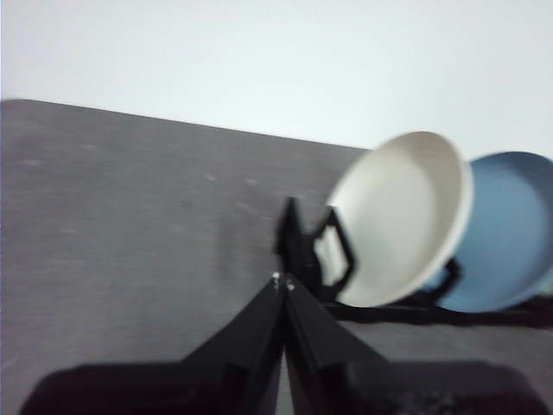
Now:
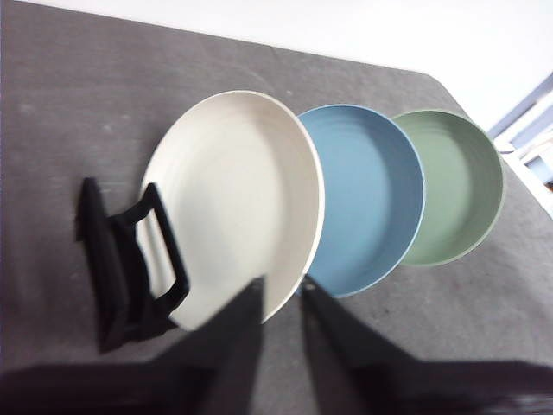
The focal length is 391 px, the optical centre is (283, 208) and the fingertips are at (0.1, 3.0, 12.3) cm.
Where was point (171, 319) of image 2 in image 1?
[337, 301]
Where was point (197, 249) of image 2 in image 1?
[363, 256]
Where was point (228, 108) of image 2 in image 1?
[400, 148]
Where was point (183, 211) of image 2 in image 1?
[357, 226]
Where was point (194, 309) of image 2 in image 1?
[357, 299]
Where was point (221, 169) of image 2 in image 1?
[388, 195]
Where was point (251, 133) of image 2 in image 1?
[416, 168]
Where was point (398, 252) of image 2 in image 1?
out of view
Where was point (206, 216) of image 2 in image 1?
[373, 232]
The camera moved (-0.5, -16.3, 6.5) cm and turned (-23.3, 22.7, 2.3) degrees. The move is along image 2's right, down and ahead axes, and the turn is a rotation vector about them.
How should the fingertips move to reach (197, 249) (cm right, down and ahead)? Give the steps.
Same point in image 1: (363, 256)
Lens distortion: small
With the camera's turn undone = (363, 256) rotated by (23.3, -22.7, -2.3) degrees = (202, 91)
Disparity in y = 91 − 249 = -158 px
Pixels from centre = 91 − 208 = -117 px
Depth = (focal length × move down − pixels from centre × move ahead) / disparity = (391 × (-16.3) − (-117) × 6.5) / (-158) = (-6373.3 − (-760.5)) / (-158) = -5612.8 / (-158) = 35.5 cm
Right of the camera = (x − centre x) × depth / focal length = (197 − 283) × 35.5 / 391 = -7.8 cm
Down from the camera = (y − centre y) × depth / focal length = (249 − 208) × 35.5 / 391 = 3.7 cm
Offset = (right, down, depth) − fingertips = (-7.8, 3.7, 35.5) − (0.1, 3.0, 12.3) = (-7.9, 0.7, 23.2) cm
Would closing now pinch that exact spot? no
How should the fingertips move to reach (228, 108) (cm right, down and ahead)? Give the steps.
Same point in image 1: (400, 148)
Lens distortion: small
With the camera's turn undone = (400, 148) rotated by (23.3, -22.7, -2.3) degrees = (239, -34)
Disparity in y = -34 − 108 = -142 px
Pixels from centre = -34 − 208 = -242 px
Depth = (focal length × move down − pixels from centre × move ahead) / disparity = (391 × (-16.3) − (-242) × 6.5) / (-142) = (-6373.3 − (-1573)) / (-142) = -4800.3 / (-142) = 33.8 cm
Right of the camera = (x − centre x) × depth / focal length = (228 − 283) × 33.8 / 391 = -4.8 cm
Down from the camera = (y − centre y) × depth / focal length = (108 − 208) × 33.8 / 391 = -8.6 cm
Offset = (right, down, depth) − fingertips = (-4.8, -8.6, 33.8) − (0.1, 3.0, 12.3) = (-4.9, -11.6, 21.5) cm
Would closing now pinch that exact spot? no
